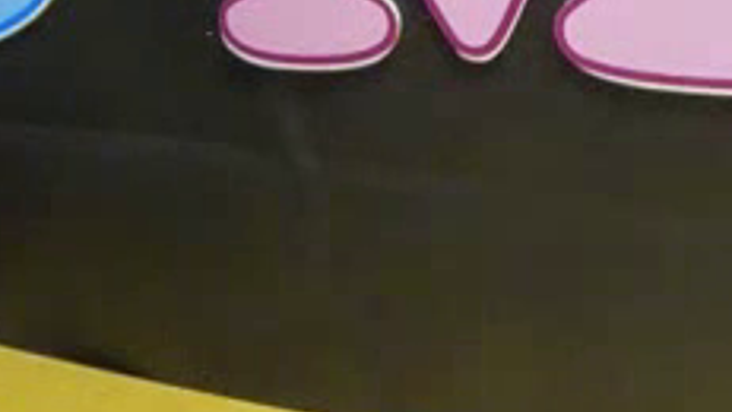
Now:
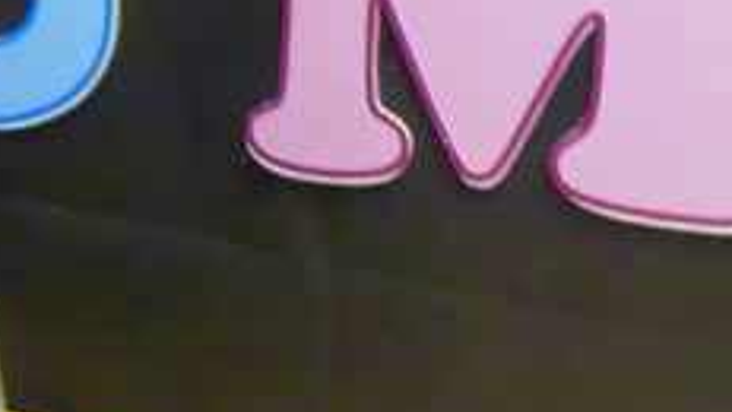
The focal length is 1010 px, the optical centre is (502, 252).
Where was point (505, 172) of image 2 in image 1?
[506, 43]
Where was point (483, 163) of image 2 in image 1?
[480, 34]
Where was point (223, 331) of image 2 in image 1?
[221, 244]
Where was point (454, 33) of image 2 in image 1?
out of view
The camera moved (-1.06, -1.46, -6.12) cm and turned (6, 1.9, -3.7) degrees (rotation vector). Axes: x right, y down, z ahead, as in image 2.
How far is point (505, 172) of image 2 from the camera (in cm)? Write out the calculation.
Same point in image 1: (506, 43)
Lens distortion: too large to triangulate
Depth by eye ≈ 61.4 cm
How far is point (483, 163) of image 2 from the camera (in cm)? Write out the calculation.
Same point in image 1: (480, 34)
Lens distortion: too large to triangulate
Depth by eye ≈ 61.5 cm
